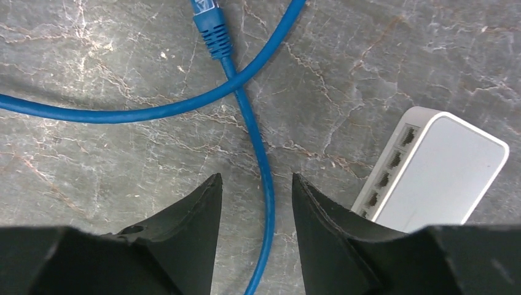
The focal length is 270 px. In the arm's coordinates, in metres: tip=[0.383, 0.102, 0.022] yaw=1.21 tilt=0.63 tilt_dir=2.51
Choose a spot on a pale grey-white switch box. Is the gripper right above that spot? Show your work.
Pale grey-white switch box: pixel (440, 163)
Where the gripper would land: (252, 169)
Gap right in the image: about 0.112 m
Gap up in the image: about 0.005 m
Image right, in the arm's axes = (cos(yaw), sin(yaw)) = (cos(1.21), sin(1.21)) = (0.353, 0.936)
Image up, in the arm's axes = (-sin(yaw), cos(yaw)) = (-0.936, 0.353)
Move = gap right * image right + gap up * image up = 0.112 * (0.353, 0.936) + 0.005 * (-0.936, 0.353) = (0.035, 0.107) m
Goal = tip + move = (0.383, 0.102) + (0.035, 0.107) = (0.418, 0.209) m
Length of the move = sqrt(0.035^2 + 0.107^2) = 0.113 m
Lined up (within 0.02 m)? 0.113 >= 0.02, so no
